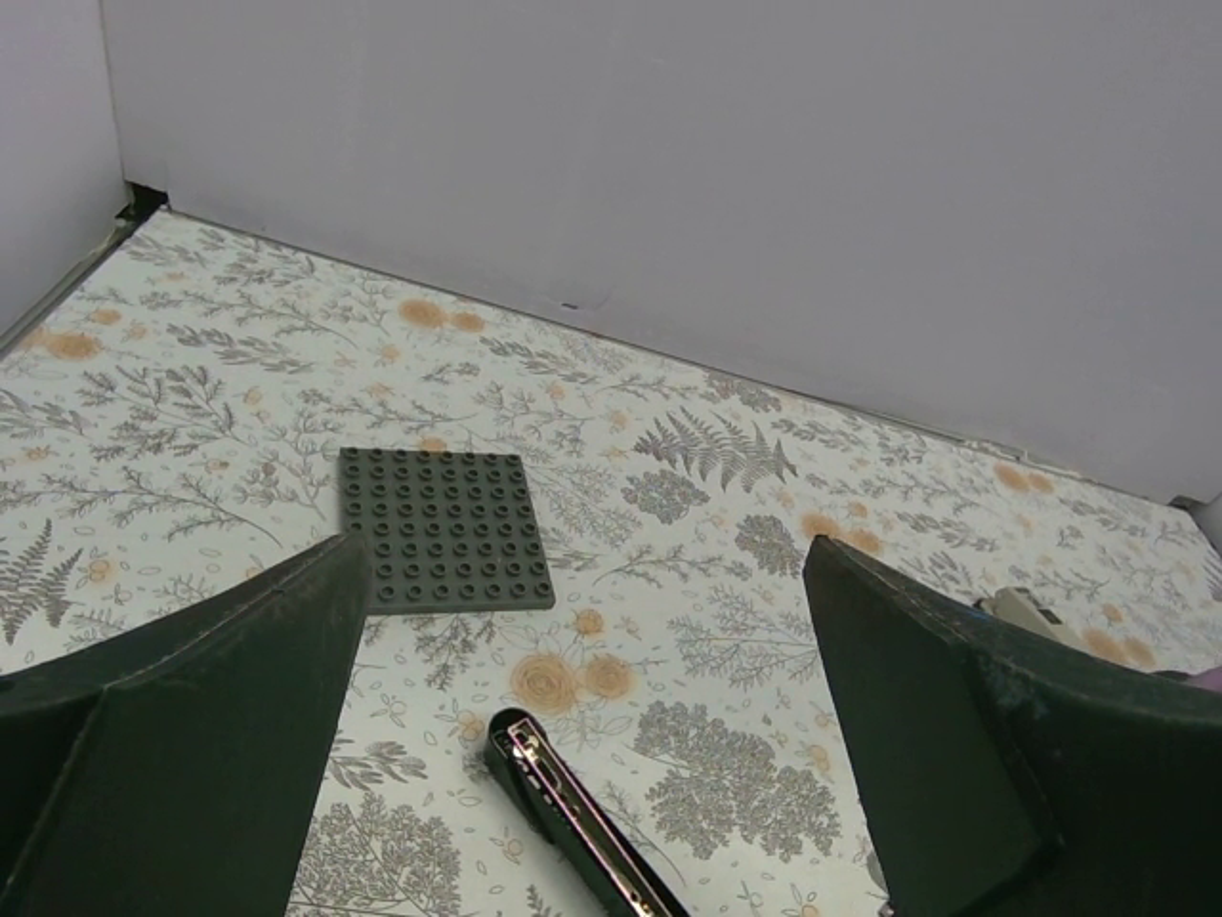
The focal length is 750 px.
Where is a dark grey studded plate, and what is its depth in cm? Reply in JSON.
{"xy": [447, 524], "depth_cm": 48.6}
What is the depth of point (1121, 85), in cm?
57.4
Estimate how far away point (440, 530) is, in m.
0.478
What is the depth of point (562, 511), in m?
0.539
